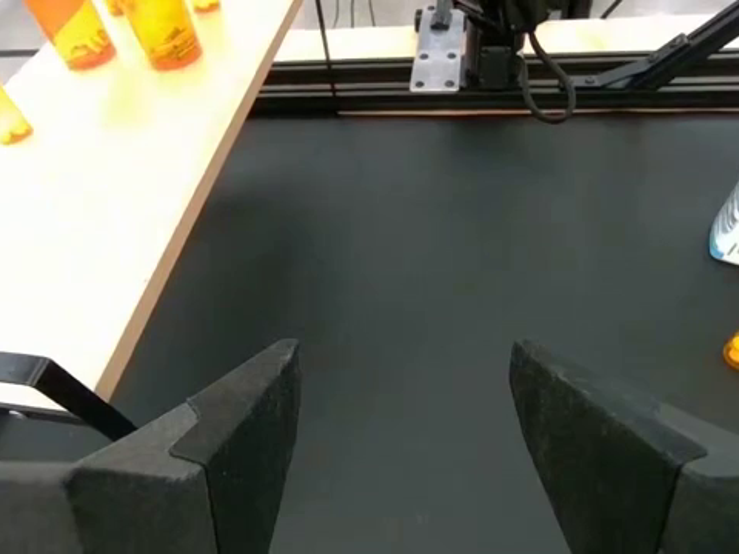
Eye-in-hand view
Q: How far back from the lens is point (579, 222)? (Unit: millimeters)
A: 412 millimeters
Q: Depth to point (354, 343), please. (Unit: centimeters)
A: 36.5 centimeters
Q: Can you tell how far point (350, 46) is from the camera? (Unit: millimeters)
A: 604 millimeters
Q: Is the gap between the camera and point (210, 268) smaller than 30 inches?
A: Yes
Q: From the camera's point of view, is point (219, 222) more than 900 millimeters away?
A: No
